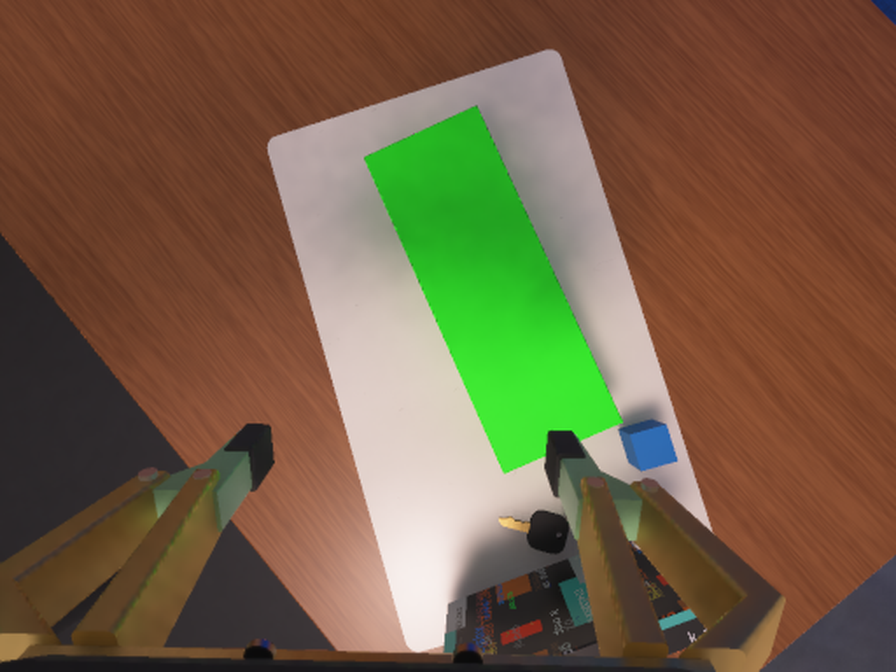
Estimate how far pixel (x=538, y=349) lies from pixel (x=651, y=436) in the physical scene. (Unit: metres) About 0.084 m.
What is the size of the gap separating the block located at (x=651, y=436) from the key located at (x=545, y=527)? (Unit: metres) About 0.052 m.
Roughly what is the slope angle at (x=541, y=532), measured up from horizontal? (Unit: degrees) About 0°.
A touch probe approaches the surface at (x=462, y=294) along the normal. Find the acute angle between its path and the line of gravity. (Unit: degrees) About 0°.
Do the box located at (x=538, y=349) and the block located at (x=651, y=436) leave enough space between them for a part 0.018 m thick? No.
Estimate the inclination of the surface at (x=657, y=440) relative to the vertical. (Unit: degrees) About 90°.
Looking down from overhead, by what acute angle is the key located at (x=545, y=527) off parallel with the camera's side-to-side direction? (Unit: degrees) About 14°.
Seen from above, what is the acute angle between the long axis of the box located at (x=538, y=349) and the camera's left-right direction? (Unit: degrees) About 66°.
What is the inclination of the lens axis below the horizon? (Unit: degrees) About 86°.
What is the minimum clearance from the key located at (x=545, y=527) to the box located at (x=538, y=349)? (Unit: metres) About 0.034 m.
